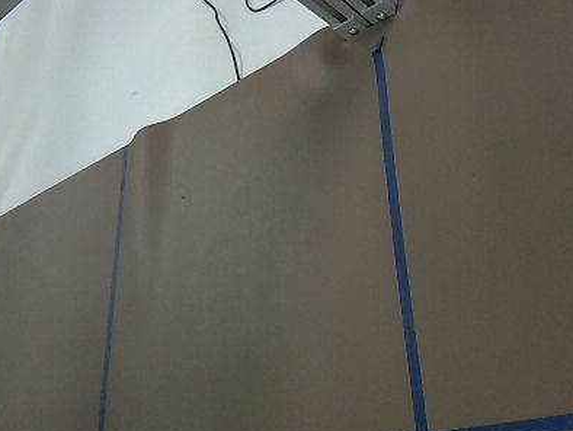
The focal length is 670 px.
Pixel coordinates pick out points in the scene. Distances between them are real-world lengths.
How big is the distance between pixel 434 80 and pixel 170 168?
14.12 inches

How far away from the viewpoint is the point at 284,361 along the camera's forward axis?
0.596 metres

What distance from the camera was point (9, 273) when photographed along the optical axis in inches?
39.72

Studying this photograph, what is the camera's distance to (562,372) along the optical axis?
42.7 cm

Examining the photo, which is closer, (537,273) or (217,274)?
(537,273)

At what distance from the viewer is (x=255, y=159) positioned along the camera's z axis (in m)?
0.700

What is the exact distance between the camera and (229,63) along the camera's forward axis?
971 millimetres

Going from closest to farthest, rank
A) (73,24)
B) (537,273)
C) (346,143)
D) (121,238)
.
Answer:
(537,273) → (346,143) → (121,238) → (73,24)

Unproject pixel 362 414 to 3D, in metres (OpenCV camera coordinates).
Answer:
(0.059, 0.153, 0.524)

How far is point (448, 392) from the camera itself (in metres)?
0.478

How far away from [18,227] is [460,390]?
77.3cm

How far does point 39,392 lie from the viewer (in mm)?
856

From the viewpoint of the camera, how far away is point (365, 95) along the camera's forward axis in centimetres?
61.6

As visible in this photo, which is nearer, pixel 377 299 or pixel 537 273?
pixel 537 273

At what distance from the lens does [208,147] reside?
0.762 metres

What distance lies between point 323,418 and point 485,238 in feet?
0.642

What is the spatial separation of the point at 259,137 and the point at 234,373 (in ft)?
0.785

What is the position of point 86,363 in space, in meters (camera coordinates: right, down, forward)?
(-0.230, 0.170, 0.806)

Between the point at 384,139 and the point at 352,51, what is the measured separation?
4.33 inches

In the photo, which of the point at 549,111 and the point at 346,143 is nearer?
the point at 549,111

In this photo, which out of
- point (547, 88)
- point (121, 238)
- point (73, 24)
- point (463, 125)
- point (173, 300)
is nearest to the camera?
point (547, 88)

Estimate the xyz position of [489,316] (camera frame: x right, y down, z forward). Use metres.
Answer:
(0.144, 0.072, 0.472)

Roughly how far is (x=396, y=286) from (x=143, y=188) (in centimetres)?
40.3
